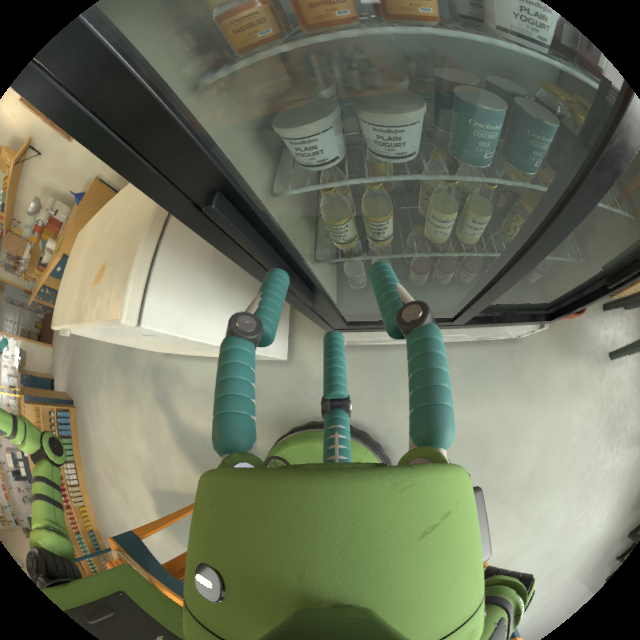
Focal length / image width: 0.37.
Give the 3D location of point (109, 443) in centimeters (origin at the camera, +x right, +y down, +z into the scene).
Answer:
(-212.6, 124.8, 144.1)

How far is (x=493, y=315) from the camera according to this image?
624 millimetres

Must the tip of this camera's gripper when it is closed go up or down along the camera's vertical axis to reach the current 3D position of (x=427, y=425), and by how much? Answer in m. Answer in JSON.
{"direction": "down", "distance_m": 0.034}

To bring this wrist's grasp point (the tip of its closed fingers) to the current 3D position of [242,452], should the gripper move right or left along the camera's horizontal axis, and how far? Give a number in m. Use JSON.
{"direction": "left", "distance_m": 0.027}

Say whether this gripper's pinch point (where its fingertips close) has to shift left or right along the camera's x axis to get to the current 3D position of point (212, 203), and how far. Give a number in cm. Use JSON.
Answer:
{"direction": "left", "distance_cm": 9.7}

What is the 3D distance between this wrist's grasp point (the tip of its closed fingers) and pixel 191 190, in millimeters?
171

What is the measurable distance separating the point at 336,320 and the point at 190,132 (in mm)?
572

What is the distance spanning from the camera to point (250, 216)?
0.215 metres

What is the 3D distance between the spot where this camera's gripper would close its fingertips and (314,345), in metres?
0.989

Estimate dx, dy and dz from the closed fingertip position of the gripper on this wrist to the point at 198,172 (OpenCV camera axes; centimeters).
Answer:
(-10.6, -11.6, 1.9)

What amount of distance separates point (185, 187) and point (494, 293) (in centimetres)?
52.5

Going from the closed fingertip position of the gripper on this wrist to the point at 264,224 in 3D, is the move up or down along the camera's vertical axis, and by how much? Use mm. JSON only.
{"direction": "up", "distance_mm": 95}

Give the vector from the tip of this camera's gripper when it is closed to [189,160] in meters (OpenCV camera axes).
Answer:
(-0.109, -0.120, 0.004)

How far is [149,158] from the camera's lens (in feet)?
0.395

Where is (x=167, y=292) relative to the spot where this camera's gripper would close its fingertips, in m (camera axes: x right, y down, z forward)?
(-0.354, -0.057, 0.324)

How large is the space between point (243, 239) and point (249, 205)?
36 millimetres

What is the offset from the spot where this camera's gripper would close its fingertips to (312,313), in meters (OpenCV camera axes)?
(-0.024, -0.010, 0.446)

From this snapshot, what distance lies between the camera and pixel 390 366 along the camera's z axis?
39.03 inches

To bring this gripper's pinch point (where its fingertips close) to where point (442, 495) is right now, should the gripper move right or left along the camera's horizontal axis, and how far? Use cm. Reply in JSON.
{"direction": "right", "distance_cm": 1.6}

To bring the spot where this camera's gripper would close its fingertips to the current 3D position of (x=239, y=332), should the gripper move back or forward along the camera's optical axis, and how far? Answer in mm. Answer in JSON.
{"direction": "back", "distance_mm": 49}
